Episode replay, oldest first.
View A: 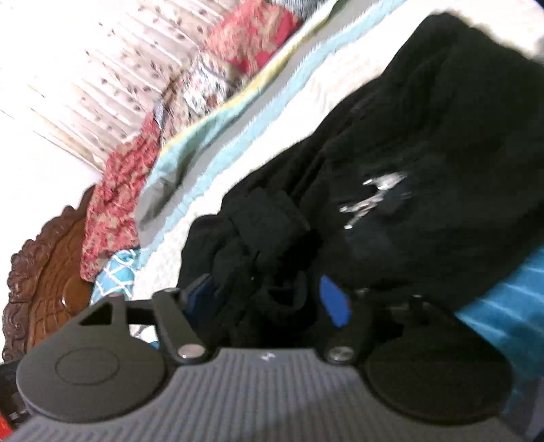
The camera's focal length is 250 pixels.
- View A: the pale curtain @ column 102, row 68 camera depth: 1.086 m.
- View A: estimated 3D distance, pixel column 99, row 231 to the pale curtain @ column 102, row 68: 0.982 m.
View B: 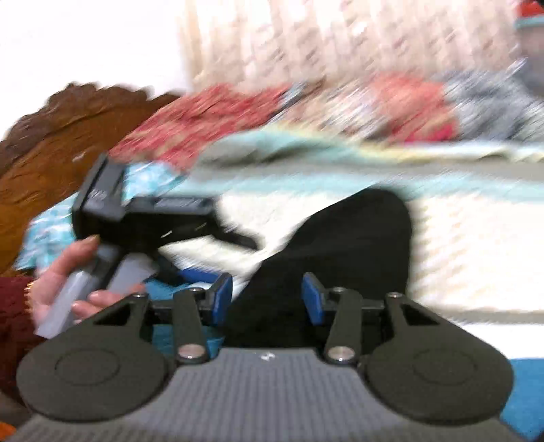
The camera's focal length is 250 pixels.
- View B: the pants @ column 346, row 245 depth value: 0.283 m.
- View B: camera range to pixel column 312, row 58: 1.217 m.
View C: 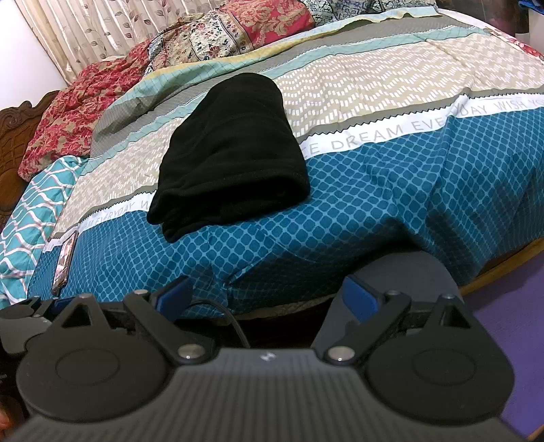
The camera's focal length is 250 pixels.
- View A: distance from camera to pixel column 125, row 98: 1.273 m.
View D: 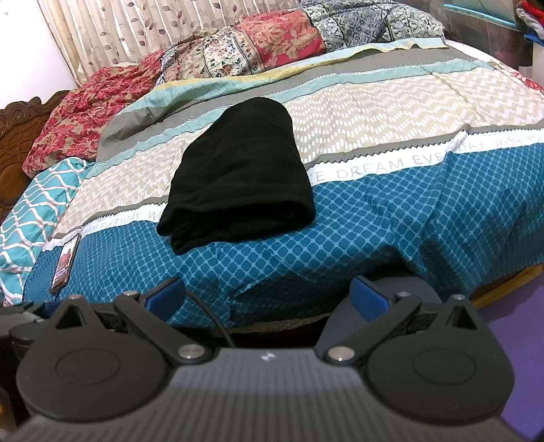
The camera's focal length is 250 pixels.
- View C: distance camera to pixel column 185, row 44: 0.703 m.
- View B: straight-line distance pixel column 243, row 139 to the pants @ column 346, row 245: 0.771 m.
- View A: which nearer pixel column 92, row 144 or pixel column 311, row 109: Pixel column 311, row 109.
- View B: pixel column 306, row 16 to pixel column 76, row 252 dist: 1.517 m.
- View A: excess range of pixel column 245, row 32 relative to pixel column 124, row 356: 0.549 m.
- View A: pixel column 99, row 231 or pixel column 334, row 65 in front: Pixel column 334, row 65.
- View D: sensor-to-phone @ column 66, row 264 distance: 0.436 m.
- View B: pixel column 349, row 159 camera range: 0.702 m.
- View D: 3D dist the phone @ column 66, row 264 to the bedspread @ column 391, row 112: 0.728 m.
